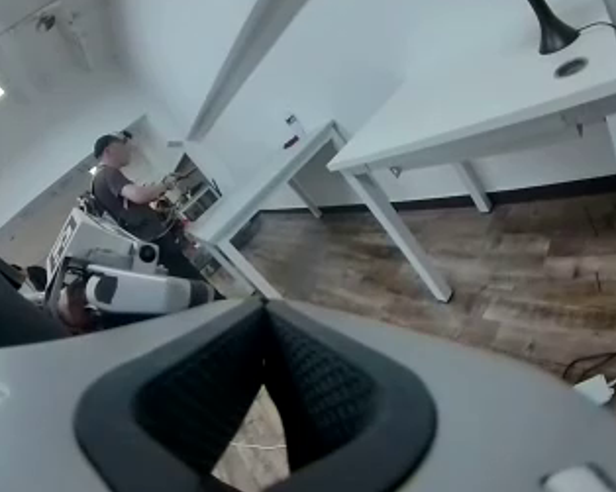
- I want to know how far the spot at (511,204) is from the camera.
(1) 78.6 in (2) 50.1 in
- 2
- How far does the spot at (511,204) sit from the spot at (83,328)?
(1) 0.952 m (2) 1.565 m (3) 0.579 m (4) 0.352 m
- 2
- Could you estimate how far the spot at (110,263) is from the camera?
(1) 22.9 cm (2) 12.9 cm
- 1
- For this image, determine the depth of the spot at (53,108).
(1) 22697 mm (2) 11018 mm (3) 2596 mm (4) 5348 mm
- 3
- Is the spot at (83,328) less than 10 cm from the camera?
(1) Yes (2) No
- 2
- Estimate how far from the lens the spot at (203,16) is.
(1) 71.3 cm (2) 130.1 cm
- 2
